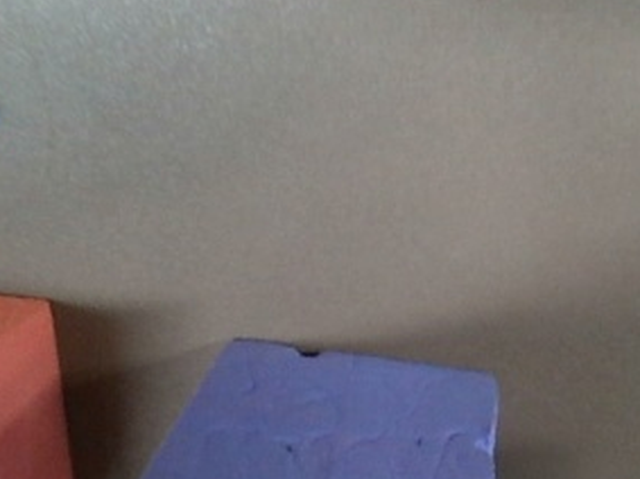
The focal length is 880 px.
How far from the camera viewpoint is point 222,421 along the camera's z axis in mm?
163

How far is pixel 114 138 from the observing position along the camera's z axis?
0.604 ft

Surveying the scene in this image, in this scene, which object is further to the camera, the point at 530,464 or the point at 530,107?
the point at 530,464

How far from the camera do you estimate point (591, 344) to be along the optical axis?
0.177 m

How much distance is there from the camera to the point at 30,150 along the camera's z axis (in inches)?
7.43

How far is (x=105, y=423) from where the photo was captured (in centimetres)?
20.9

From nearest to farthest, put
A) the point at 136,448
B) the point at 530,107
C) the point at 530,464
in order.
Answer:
1. the point at 530,107
2. the point at 530,464
3. the point at 136,448

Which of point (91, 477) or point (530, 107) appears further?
point (91, 477)

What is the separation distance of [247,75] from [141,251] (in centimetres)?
4.5

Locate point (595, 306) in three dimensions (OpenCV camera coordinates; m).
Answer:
(0.056, 0.014, 0.174)

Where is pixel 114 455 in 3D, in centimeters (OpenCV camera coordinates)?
(-4.8, 5.2, 21.2)

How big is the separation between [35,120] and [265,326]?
0.205ft

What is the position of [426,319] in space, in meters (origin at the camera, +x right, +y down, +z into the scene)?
(0.023, 0.017, 0.183)

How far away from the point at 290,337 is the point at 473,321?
0.131ft

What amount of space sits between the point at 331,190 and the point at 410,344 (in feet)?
0.121

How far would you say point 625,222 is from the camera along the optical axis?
16.7cm

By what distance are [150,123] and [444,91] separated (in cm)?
5.9

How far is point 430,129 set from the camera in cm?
17.0

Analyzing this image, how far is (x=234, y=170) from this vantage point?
0.181 m

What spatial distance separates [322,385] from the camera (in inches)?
6.96

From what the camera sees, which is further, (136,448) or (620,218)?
(136,448)

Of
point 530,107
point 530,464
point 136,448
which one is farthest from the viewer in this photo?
point 136,448
